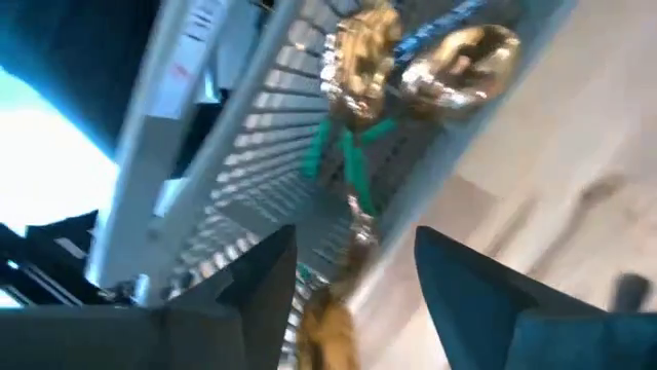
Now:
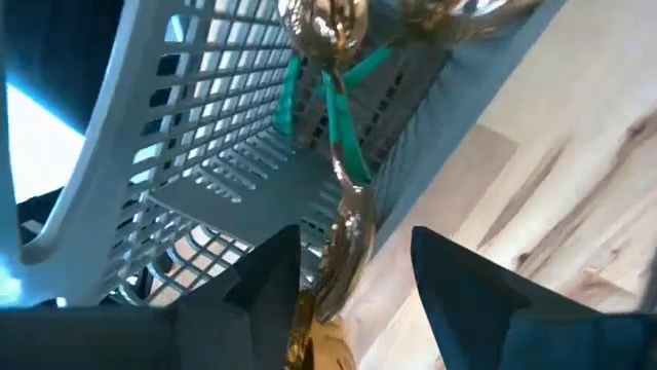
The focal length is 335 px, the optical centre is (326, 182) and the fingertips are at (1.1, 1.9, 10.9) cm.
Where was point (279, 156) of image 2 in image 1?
[303, 193]
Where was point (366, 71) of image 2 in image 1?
[378, 133]
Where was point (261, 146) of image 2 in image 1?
[289, 184]
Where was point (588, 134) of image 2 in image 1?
[551, 193]
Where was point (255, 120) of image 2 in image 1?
[287, 163]
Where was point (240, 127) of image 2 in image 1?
[276, 167]
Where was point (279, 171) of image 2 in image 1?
[303, 204]
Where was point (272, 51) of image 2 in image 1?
[308, 114]
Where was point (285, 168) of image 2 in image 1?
[308, 201]
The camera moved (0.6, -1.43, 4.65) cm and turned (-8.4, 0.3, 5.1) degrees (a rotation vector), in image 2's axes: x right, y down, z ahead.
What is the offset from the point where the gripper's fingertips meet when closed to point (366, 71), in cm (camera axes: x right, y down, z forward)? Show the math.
Match in image 1: (378, 133)
Lens distortion: small
Without the rotation = (378, 133) rotated by (8.4, -0.3, -5.1) degrees = (371, 77)
Shift in y = 77 - 71 = 6 px, too small to triangulate
Depth ≈ 21.6 cm
Right of the camera = (x - centre x) * depth / focal length = (366 - 326) * 21.6 / 335 = 2.6 cm
Down from the camera = (y - centre y) * depth / focal length = (71 - 182) * 21.6 / 335 = -7.2 cm
Offset = (right, down, depth) - fingertips = (2.6, -7.2, 21.6) - (1.1, 1.9, 10.9) = (1.5, -9.1, 10.7) cm
Between the fingers? no
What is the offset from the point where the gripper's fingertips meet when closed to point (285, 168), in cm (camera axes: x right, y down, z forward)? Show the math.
Match in image 1: (308, 201)
Lens distortion: small, but the shift is too small to rely on once the turn is undone
Depth ≈ 21.7 cm
Right of the camera = (x - centre x) * depth / focal length = (285 - 326) * 21.7 / 335 = -2.7 cm
Down from the camera = (y - centre y) * depth / focal length = (168 - 182) * 21.7 / 335 = -0.9 cm
Offset = (right, down, depth) - fingertips = (-2.7, -0.9, 21.7) - (1.1, 1.9, 10.9) = (-3.8, -2.8, 10.8) cm
Between the fingers? no
